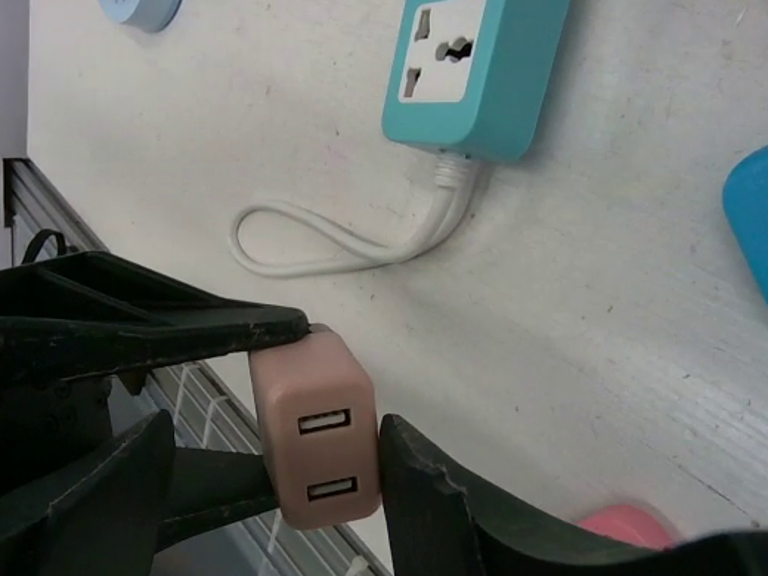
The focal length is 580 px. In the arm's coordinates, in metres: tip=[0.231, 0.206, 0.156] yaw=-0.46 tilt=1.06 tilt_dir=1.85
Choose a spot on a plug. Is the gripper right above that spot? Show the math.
Plug: pixel (318, 427)
Spot straight below the gripper: (549, 361)
Gap right in the image ≈ 0.016 m (measured in the arm's xy plane; from this camera angle, the point appears left of the landing spot)
Gap up in the image ≈ 0.002 m
Image right, in the arm's axes = (cos(yaw), sin(yaw)) = (cos(-0.46), sin(-0.46)) = (0.896, -0.444)
Image up, in the arm's axes = (-sin(yaw), cos(yaw)) = (0.444, 0.896)
Move = gap right · image right + gap up · image up = 0.016 · (0.896, -0.444) + 0.002 · (0.444, 0.896) = (0.015, -0.005) m
New position = tip + move = (0.231, 0.206) + (0.015, -0.005) = (0.246, 0.201) m
Length of the move = √(0.015² + (-0.005)²) = 0.016 m
Lined up (within 0.02 m)? 0.016 < 0.02, so yes
